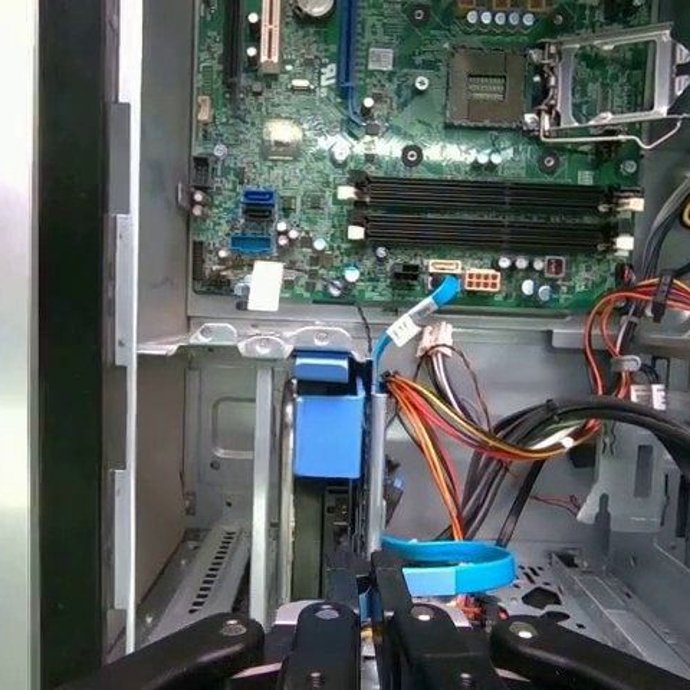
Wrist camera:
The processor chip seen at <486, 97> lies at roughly 30 cm from the camera.
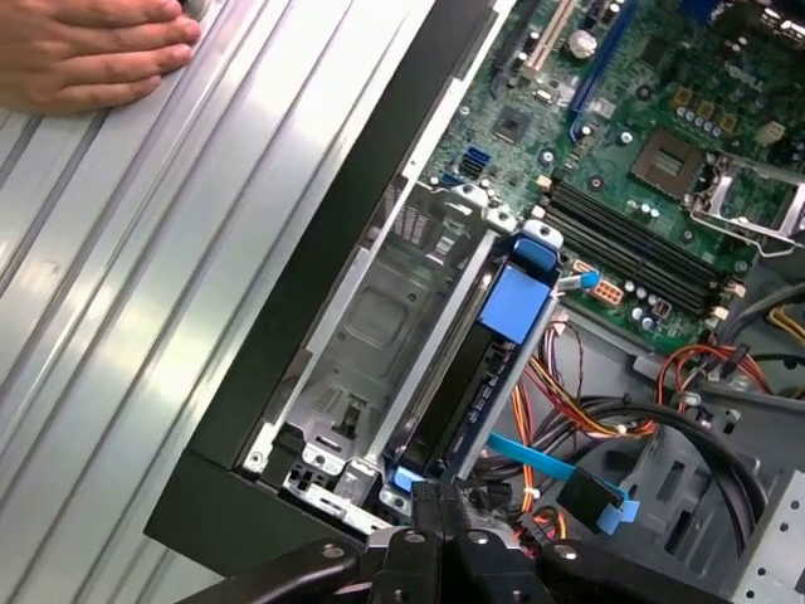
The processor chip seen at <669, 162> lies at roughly 35 cm from the camera.
